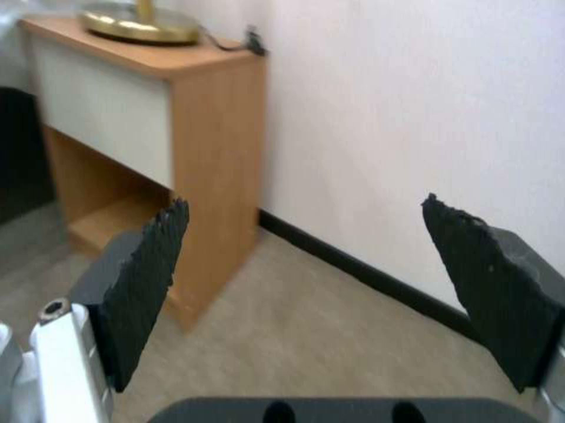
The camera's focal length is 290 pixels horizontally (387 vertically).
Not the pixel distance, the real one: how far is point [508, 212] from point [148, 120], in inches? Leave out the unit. 28.8
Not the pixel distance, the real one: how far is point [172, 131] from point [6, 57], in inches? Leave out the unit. 17.2
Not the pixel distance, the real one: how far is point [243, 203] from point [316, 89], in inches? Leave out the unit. 11.4
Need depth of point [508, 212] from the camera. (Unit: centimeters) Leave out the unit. 60.7
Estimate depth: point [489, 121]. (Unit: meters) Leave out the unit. 0.574
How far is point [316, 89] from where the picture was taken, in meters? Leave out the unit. 0.729
